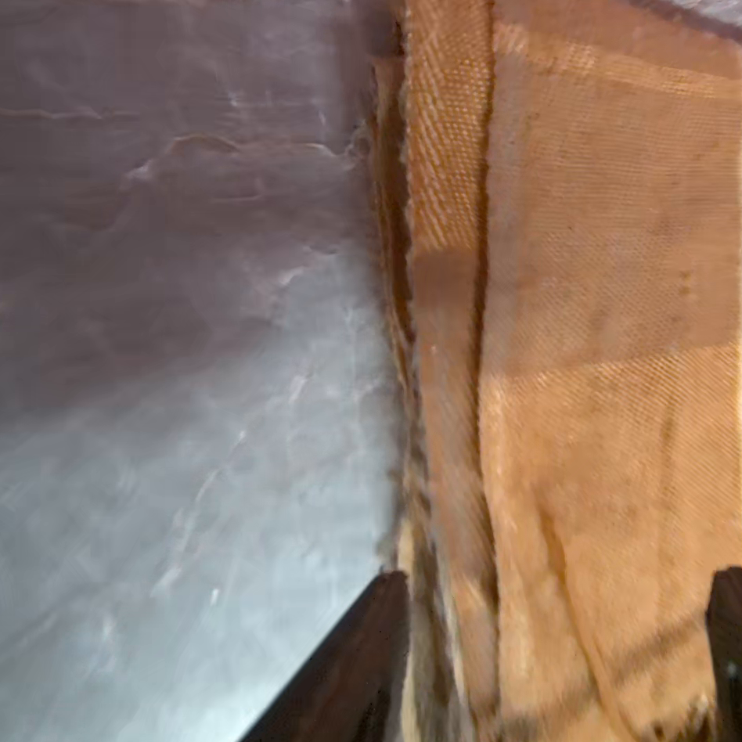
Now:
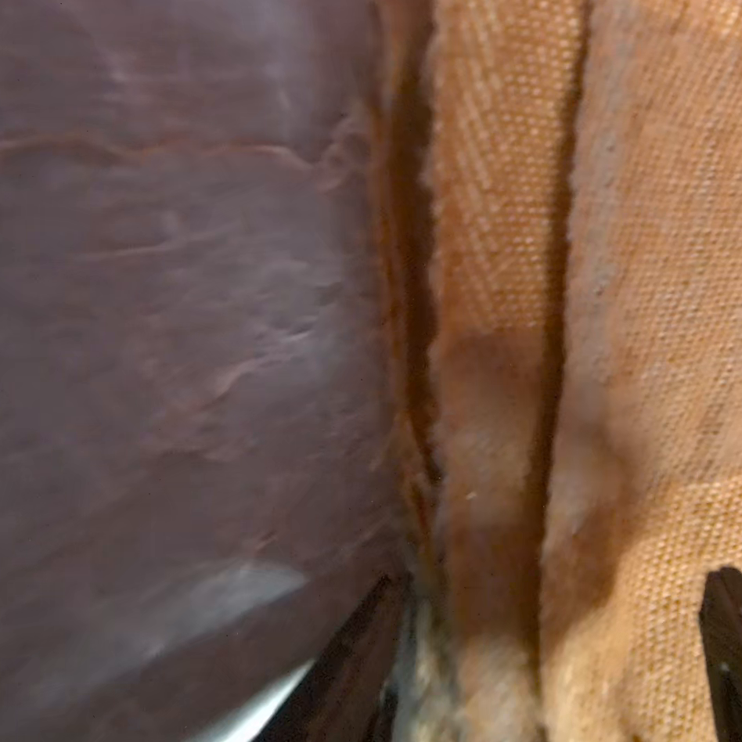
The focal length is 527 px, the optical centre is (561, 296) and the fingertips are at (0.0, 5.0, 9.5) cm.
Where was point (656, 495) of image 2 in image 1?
[559, 368]
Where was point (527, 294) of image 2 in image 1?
[464, 227]
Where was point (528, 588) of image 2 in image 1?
[472, 408]
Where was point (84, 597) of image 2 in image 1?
[205, 396]
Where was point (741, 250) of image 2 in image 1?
[610, 208]
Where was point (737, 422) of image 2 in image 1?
[616, 324]
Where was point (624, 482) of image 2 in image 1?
[535, 354]
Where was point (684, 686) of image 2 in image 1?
[586, 498]
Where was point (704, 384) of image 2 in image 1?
[588, 295]
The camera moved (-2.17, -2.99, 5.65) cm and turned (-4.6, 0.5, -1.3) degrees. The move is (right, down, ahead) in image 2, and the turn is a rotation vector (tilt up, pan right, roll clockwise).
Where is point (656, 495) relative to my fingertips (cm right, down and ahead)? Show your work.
In image 1: (559, 368)
Lens distortion: small
Corrected for the turn = (559, 368) rotated by (4.6, -0.5, 1.3) degrees = (553, 325)
Parallax in y = 325 − 495 = -170 px
Pixels from centre = 325 − 296 = 29 px
Depth = (focal length × move down − pixels from centre × move ahead) ÷ parallax = (527 × (-2.99) − 29 × 5.65) ÷ (-170) = (-1575.73 − 163.85) ÷ (-170) = -1739.58 ÷ (-170) = 10.2 cm
Right of the camera ≈ 1.8 cm
Down from the camera ≈ 3.6 cm
Offset = (right, down, depth) − fingertips = (1.8, 3.6, 10.2) − (0.0, 5.0, 9.5) = (1.8, -1.4, 0.7) cm
Between the fingers? maybe
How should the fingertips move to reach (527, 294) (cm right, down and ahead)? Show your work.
In image 1: (464, 227)
Lens distortion: small
Corrected for the turn = (464, 227) rotated by (4.6, -0.5, 1.3) degrees = (460, 181)
Parallax in y = 181 − 294 = -113 px
Pixels from centre = 181 − 296 = -115 px
Depth = (focal length × move down − pixels from centre × move ahead) ÷ parallax = (527 × (-2.99) − (-115) × 5.65) ÷ (-113) = (-1575.73 − (-649.75)) ÷ (-113) = -925.98 ÷ (-113) = 8.2 cm
Right of the camera = (x − centre x) × depth ÷ focal length = (527 − 561) × 8.2 ÷ 527 = -0.5 cm
Down from the camera = (y − centre y) × depth ÷ focal length = (294 − 296) × 8.2 ÷ 527 = 0.0 cm
Offset = (right, down, depth) − fingertips = (-0.5, 0.0, 8.2) − (0.0, 5.0, 9.5) = (-0.5, -5.0, -1.3) cm
Between the fingers? no
